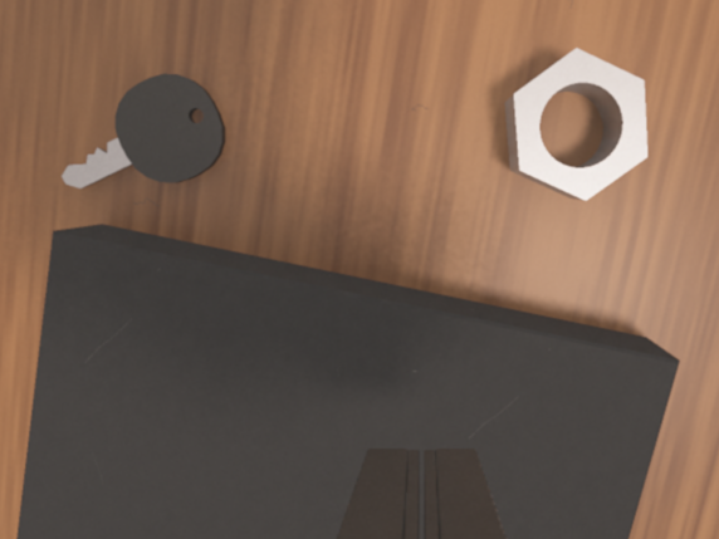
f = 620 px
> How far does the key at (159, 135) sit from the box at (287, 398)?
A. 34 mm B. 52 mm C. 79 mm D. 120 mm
C.
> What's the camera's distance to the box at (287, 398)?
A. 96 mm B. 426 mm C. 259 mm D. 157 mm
D.
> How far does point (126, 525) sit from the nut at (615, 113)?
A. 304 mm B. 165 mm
B.
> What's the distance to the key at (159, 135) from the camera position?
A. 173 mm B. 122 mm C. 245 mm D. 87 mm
A.
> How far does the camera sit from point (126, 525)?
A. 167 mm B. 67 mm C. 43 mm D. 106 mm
A.
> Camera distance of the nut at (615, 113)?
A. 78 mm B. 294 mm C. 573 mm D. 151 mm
D.
